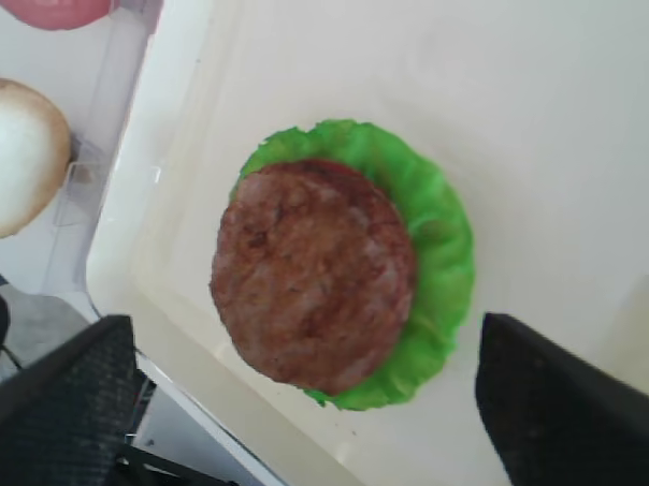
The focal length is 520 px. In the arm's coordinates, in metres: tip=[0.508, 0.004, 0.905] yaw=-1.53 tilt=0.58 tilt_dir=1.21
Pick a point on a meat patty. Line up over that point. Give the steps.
Meat patty: at (313, 283)
Where the gripper would land: (426, 274)
Gap right in the image ≈ -0.029 m
Gap up in the image ≈ -0.001 m
Image right, in the arm's axes = (cos(yaw), sin(yaw)) = (cos(-1.53), sin(-1.53)) = (0.041, -0.999)
Image up, in the arm's axes = (-sin(yaw), cos(yaw)) = (0.999, 0.041)
Move = gap right × image right + gap up × image up = -0.029 × (0.041, -0.999) + (-0.001) × (0.999, 0.041) = (-0.002, 0.029) m
Target = tip + move = (0.508, 0.004) + (-0.002, 0.029) = (0.506, 0.033) m
Distance to move = √((-0.002)² + 0.029²) = 0.029 m
Lined up before moving (within 0.02 m)? 0.029 ≥ 0.02, so no
